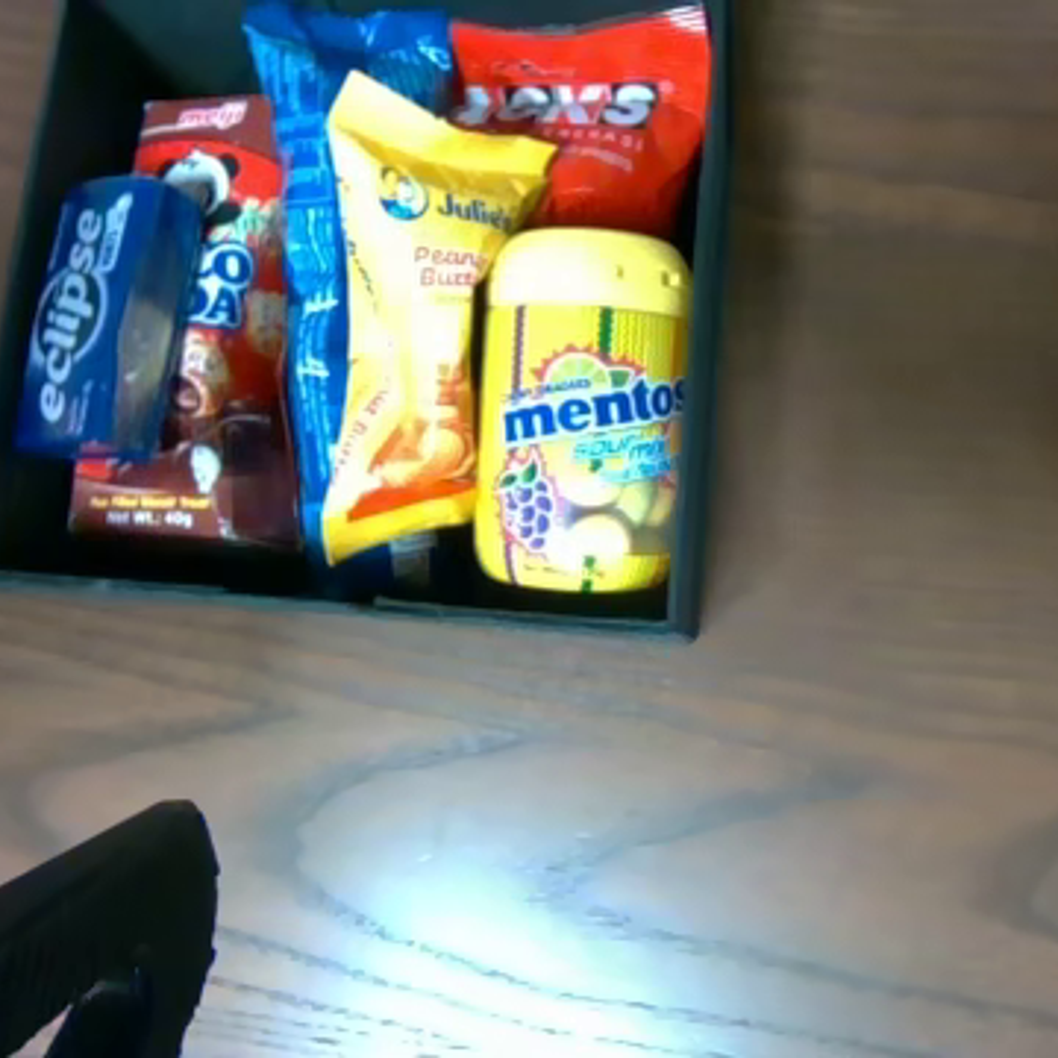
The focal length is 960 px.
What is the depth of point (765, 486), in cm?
31.7
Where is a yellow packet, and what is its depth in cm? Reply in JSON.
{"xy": [439, 180], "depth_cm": 24.1}
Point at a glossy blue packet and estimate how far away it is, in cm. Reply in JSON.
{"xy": [119, 280], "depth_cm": 25.6}
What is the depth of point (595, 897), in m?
0.301
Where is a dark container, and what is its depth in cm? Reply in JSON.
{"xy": [145, 48], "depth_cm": 30.4}
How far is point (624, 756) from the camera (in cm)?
30.7
